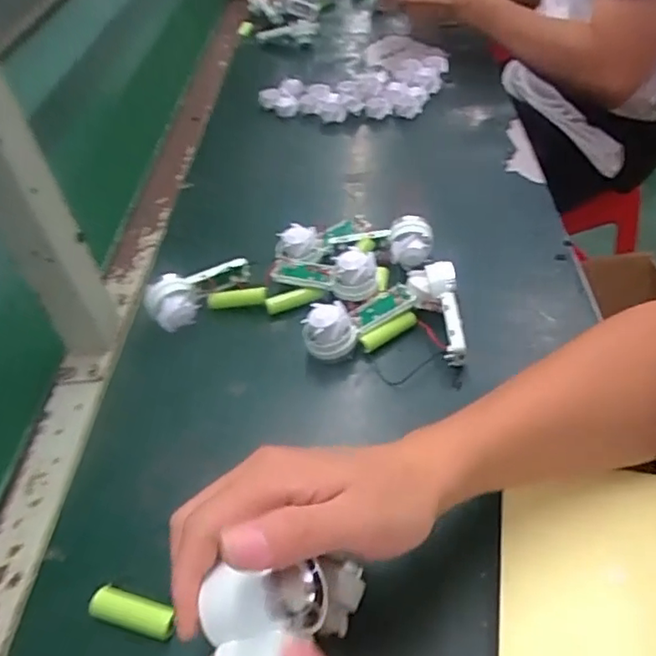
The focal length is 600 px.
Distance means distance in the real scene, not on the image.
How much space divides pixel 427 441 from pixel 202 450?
7.56 inches

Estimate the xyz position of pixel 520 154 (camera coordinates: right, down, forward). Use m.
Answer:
(0.211, -0.190, 0.653)

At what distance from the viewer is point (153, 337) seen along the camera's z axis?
50.5 cm

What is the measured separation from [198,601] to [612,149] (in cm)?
91.7

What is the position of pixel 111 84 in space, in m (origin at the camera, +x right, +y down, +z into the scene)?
(-0.600, -0.674, 1.650)

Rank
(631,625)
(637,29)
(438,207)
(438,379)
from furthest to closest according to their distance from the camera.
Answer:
(637,29)
(438,207)
(438,379)
(631,625)

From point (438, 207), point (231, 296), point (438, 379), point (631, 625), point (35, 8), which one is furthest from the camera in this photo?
point (35, 8)

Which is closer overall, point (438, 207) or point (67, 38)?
point (438, 207)

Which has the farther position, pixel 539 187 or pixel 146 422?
pixel 539 187

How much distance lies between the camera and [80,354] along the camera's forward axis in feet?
1.622

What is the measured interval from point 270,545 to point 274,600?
31mm

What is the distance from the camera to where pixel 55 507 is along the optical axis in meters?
0.409

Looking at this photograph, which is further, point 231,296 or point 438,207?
point 438,207

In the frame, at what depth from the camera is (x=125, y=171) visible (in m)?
1.788

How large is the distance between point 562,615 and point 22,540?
34.3 centimetres

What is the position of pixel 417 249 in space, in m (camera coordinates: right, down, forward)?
(0.078, -0.068, 0.516)

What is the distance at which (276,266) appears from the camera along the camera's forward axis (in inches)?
20.42

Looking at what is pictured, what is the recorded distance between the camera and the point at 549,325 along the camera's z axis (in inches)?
18.75

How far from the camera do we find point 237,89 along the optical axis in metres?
0.790

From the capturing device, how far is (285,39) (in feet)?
2.919

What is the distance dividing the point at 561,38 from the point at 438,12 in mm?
182

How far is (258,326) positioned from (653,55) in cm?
65.4

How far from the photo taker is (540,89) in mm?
920
